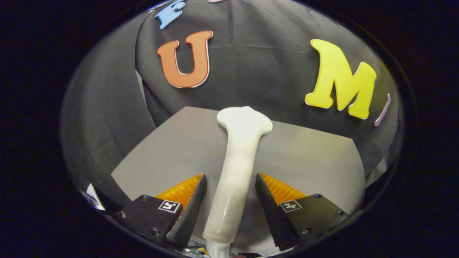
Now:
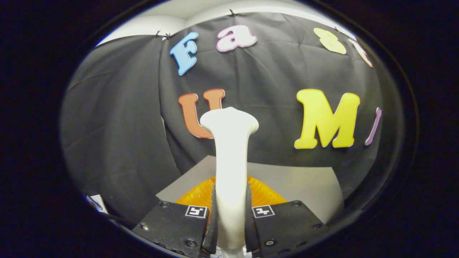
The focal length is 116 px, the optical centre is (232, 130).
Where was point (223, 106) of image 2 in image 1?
[209, 47]
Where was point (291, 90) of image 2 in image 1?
[302, 36]
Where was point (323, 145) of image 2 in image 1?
[339, 108]
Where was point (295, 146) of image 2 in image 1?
[306, 101]
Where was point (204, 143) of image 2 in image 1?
[185, 94]
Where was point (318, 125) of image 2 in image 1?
[336, 82]
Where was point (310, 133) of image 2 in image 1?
[325, 89]
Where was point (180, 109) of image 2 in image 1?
[158, 60]
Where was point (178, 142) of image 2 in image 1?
[157, 100]
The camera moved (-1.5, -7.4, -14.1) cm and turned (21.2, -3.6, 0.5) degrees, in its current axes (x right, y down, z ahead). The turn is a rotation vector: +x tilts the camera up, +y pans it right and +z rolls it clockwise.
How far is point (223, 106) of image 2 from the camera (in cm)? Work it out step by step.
In image 1: (209, 47)
Lens distortion: too large to triangulate
Depth by eye ≈ 54.6 cm
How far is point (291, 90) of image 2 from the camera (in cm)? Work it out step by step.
In image 1: (302, 36)
Lens distortion: too large to triangulate
Depth by eye ≈ 42.2 cm
